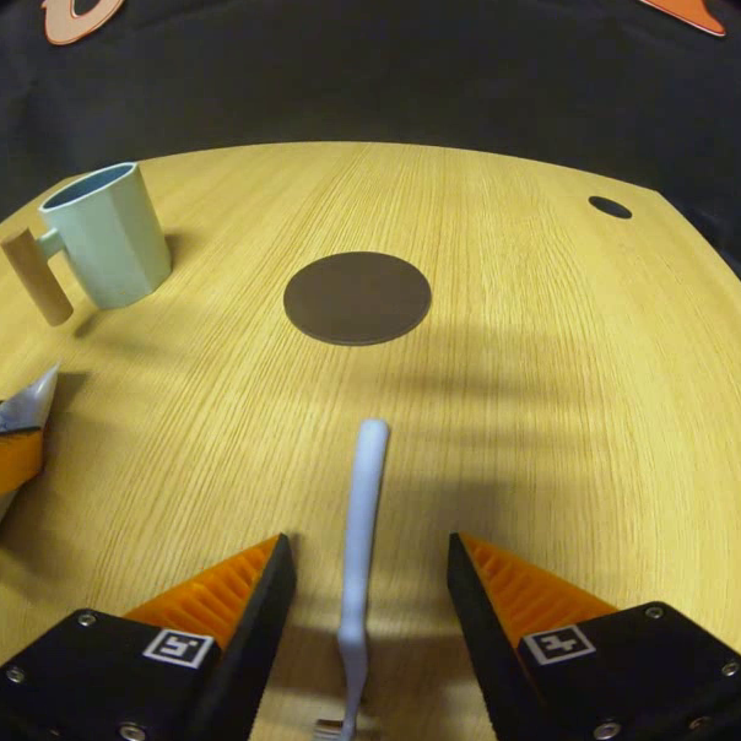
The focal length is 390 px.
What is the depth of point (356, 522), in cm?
14.7
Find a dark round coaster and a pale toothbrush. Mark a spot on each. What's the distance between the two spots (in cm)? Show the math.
Dark round coaster: at (357, 298), depth ≈ 23.5 cm
Pale toothbrush: at (357, 522), depth ≈ 14.7 cm
Gap across the image ≈ 11.9 cm
Depth gap = 23.5 - 14.7 = 8.8 cm
Total distance = √(gap across the image² + depth gap²) = √(11.9² + 8.8²) = 14.8 cm
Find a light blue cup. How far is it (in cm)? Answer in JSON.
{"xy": [114, 239], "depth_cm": 19.7}
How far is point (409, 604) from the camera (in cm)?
12.7
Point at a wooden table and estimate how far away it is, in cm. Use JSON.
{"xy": [557, 411], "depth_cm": 18.1}
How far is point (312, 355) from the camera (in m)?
0.208
